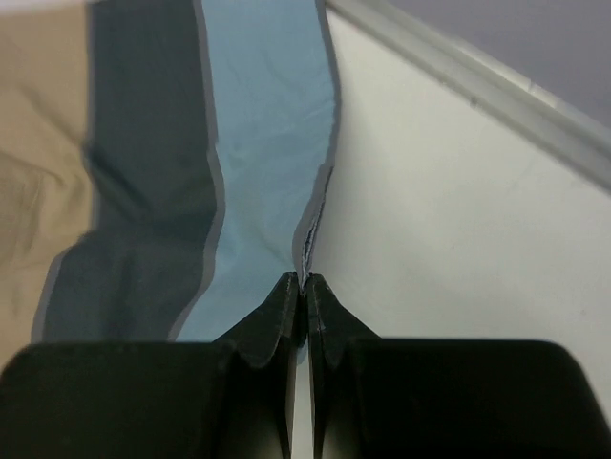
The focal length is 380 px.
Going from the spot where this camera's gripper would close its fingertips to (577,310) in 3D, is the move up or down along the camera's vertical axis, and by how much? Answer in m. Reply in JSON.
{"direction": "down", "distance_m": 0.037}

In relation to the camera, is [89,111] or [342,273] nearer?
[342,273]

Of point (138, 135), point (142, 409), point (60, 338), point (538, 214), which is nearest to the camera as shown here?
point (142, 409)

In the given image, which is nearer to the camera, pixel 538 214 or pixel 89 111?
pixel 538 214

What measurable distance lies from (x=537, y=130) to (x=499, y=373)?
34.1cm

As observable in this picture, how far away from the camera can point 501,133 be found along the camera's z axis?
307 mm

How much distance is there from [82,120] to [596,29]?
389 millimetres

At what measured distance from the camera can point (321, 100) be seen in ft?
1.02

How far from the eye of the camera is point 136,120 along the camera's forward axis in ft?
1.03

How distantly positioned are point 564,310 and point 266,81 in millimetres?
289

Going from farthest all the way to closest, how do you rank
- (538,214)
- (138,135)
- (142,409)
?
(138,135), (538,214), (142,409)

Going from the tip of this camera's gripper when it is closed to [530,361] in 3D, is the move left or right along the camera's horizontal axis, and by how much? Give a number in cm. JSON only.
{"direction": "right", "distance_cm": 2.0}

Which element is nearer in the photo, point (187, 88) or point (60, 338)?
point (60, 338)

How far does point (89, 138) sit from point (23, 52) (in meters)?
0.12

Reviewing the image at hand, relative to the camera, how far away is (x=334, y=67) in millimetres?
327

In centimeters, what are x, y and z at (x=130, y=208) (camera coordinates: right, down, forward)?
(-13.3, -1.5, 29.0)

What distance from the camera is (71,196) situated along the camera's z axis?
29.5 cm

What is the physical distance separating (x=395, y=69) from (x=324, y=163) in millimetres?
116

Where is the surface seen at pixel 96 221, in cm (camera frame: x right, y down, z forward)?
(-15.9, -0.5, 28.9)

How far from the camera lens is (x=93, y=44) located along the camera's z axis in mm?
341

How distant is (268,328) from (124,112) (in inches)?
11.69

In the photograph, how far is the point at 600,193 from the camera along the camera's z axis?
287mm

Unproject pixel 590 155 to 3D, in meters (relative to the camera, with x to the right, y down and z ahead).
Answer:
(0.232, -0.058, 0.299)

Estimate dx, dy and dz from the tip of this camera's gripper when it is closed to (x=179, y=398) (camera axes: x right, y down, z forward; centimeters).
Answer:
(-1.1, -0.5, -11.4)

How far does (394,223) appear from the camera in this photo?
0.947 ft

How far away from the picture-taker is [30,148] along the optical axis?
0.31 m

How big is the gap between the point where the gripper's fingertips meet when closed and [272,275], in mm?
118
